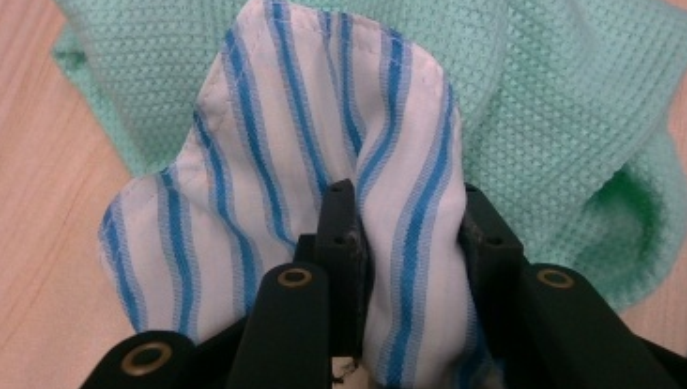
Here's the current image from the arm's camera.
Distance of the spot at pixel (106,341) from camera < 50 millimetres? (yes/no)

no

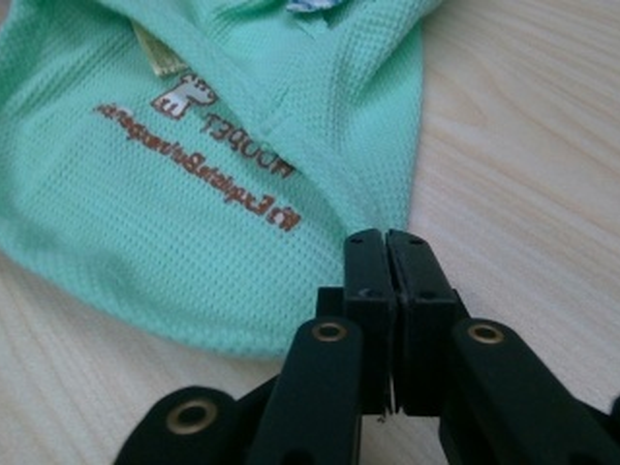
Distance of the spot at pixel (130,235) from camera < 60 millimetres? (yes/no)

no

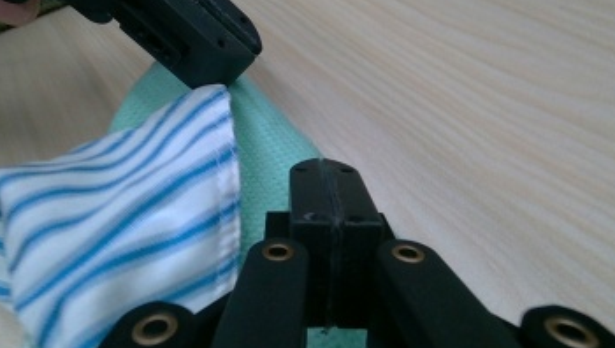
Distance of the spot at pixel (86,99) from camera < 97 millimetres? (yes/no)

no

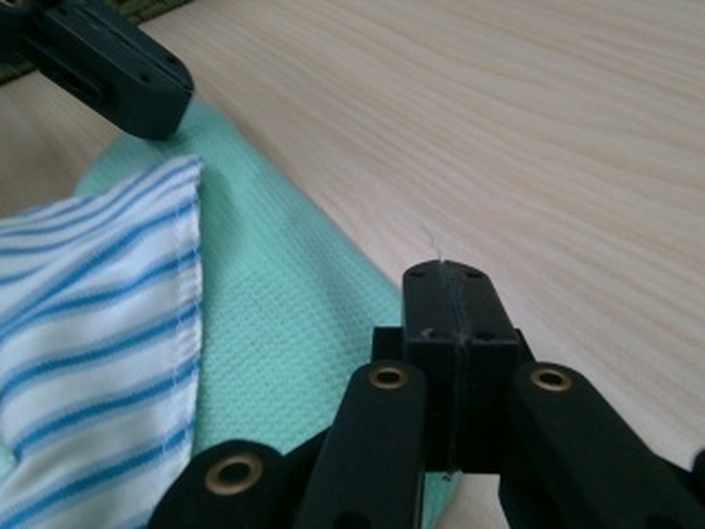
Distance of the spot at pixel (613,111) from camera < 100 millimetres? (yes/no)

no

